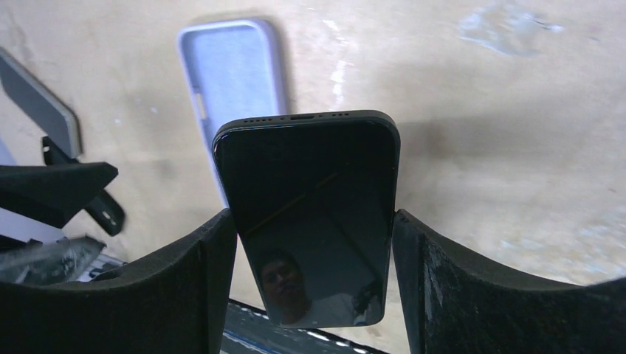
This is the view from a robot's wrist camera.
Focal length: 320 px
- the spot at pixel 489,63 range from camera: 14.0 cm
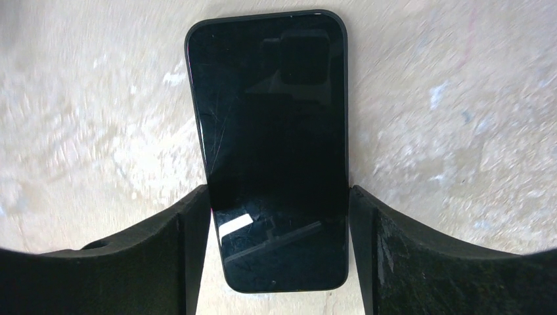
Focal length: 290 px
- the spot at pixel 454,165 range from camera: 14.2 cm
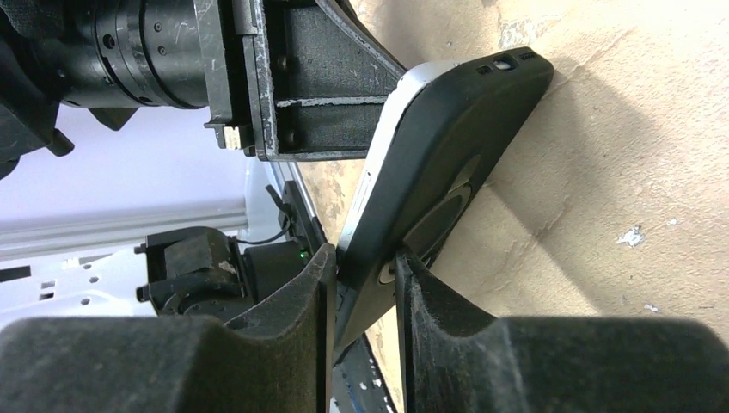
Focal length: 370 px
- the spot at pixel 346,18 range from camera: 13.8 cm
